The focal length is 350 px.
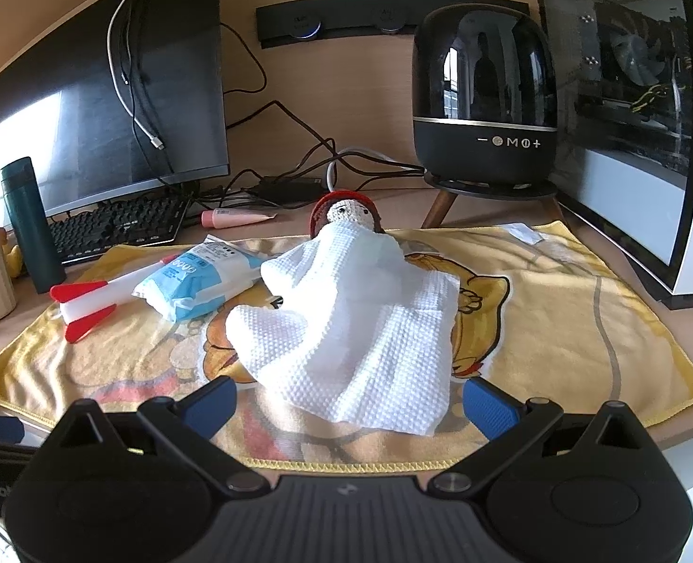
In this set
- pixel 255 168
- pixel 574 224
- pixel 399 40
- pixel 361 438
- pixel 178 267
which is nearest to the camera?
pixel 361 438

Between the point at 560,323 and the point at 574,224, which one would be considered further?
the point at 574,224

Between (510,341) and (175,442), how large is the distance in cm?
23.7

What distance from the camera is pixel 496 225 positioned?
16.76 inches

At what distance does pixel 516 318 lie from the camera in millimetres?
262

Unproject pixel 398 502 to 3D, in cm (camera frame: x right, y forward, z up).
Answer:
(0.8, 4.7, -3.4)

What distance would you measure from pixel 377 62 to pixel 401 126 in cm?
12.5

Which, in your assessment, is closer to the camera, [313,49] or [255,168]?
[313,49]

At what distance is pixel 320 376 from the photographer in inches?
8.22

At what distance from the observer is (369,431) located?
183 mm

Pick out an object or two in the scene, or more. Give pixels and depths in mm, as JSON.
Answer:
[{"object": "blue tissue pack", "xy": [197, 281], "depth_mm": 294}, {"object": "white cloth", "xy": [348, 319], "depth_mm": 232}, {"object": "yellow towel", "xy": [585, 319], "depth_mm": 249}, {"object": "crocheted doll", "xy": [348, 212], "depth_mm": 337}]

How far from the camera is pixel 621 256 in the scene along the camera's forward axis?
335 mm

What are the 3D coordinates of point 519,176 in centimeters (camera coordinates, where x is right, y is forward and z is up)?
(20.4, 36.7, 12.6)

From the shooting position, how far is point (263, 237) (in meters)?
0.460

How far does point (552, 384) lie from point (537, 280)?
14.0 cm

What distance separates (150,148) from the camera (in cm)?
46.4

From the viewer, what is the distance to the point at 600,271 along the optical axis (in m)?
0.314

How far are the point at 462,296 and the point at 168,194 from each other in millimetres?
502
